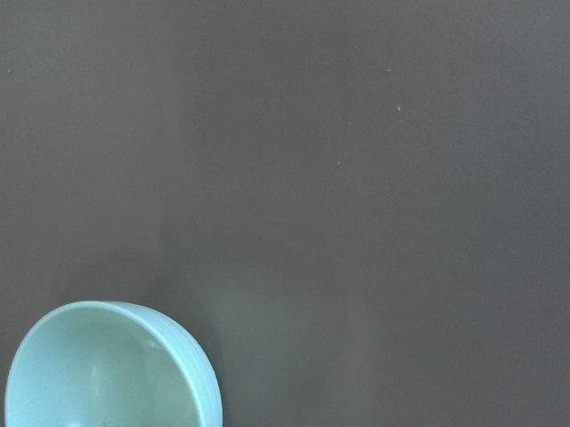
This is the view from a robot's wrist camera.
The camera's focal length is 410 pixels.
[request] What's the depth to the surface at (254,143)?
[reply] about 25.1 cm
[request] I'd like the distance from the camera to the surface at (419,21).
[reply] about 22.0 cm
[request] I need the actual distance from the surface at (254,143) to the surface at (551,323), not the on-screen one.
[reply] about 18.4 cm
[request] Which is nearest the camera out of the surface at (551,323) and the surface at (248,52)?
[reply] the surface at (551,323)
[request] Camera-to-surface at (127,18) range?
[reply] about 28.1 cm
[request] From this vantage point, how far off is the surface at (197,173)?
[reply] about 26.4 cm
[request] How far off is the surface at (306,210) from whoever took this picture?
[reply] about 24.0 cm
